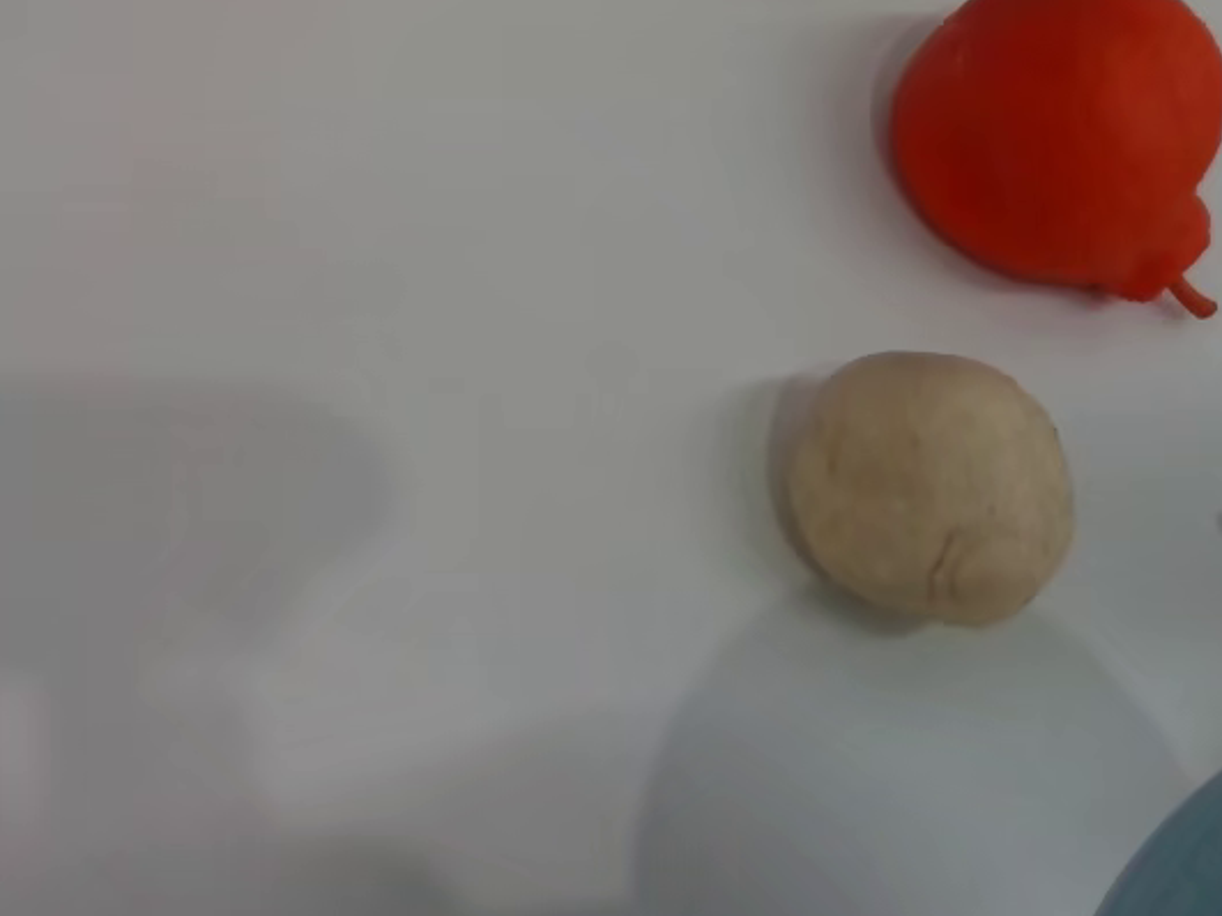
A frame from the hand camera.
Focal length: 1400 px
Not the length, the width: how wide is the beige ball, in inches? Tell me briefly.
Side to side, the width of the beige ball is about 2 inches.

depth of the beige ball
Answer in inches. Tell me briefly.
The beige ball appears at a camera distance of 11 inches.

